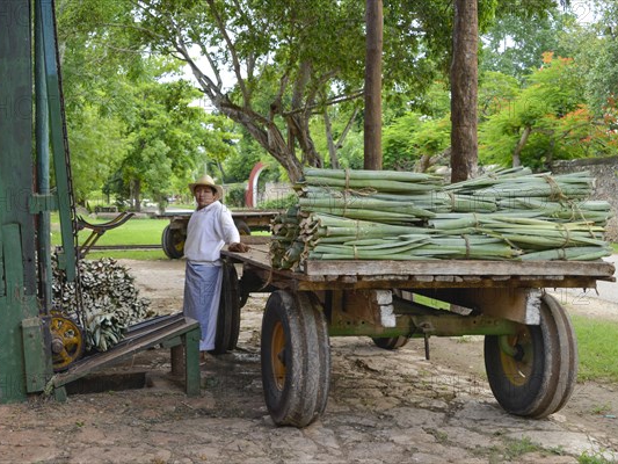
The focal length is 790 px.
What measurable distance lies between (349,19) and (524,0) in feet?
11.4

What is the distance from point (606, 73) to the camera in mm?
24453

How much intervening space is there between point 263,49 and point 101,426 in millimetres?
13008

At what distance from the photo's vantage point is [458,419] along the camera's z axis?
5.81 m

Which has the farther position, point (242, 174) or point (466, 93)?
point (242, 174)

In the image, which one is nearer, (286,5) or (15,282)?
(15,282)

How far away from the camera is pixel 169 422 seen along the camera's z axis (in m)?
5.57

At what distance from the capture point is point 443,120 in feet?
90.6

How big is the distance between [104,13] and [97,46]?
2.88 metres

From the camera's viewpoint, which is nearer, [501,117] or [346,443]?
[346,443]

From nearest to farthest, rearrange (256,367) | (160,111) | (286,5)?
1. (256,367)
2. (286,5)
3. (160,111)

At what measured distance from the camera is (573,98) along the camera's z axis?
25894mm

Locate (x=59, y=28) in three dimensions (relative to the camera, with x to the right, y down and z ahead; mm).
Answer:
(-5311, -4335, 16918)

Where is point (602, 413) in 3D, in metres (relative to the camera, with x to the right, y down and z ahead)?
(2.34, 1.45, 6.32)

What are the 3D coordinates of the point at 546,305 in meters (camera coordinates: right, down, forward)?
(1.71, 0.53, 5.68)

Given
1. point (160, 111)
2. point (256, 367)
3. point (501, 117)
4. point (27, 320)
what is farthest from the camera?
point (160, 111)

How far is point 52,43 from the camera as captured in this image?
6002 mm

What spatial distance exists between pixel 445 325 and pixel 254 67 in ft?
46.0

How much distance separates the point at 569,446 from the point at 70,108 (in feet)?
51.0

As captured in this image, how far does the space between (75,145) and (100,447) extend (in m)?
25.3

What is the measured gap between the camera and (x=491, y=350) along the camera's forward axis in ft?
20.5

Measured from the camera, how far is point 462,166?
26.1ft

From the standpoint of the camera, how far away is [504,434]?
5.42 metres
